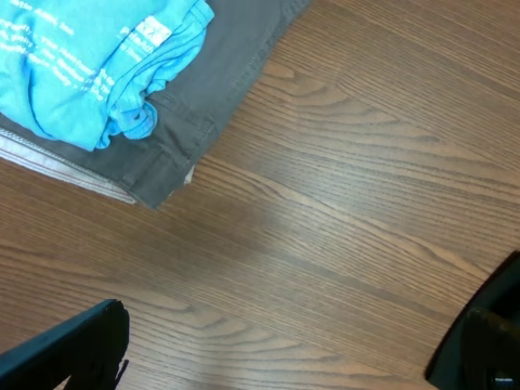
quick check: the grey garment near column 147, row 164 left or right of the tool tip In this image, the grey garment near column 147, row 164 sits on the gripper's left.
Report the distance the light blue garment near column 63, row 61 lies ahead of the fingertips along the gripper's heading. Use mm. The forward offset of the light blue garment near column 63, row 61 from the gripper's fingertips along the approach axis is 223 millimetres.
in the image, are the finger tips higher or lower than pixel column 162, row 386 The finger tips are higher in the image.
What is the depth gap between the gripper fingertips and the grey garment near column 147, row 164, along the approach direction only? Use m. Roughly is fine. The approach-axis offset between the TCP and the grey garment near column 147, row 164 is 0.21 metres.
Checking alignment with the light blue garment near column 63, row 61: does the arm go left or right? The light blue garment near column 63, row 61 lies to the gripper's left.
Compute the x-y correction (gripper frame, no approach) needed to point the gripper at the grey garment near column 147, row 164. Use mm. The alignment correction needed for the grey garment near column 147, row 164 in the gripper's frame is 128 millimetres to the left and 36 millimetres down.
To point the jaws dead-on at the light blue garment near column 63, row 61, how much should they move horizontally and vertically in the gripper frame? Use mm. The in-plane displacement from the gripper axis to the light blue garment near column 63, row 61 amounts to 185 millimetres to the left and 47 millimetres up.
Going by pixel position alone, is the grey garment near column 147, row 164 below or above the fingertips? The grey garment near column 147, row 164 appears above the fingertips in the image.
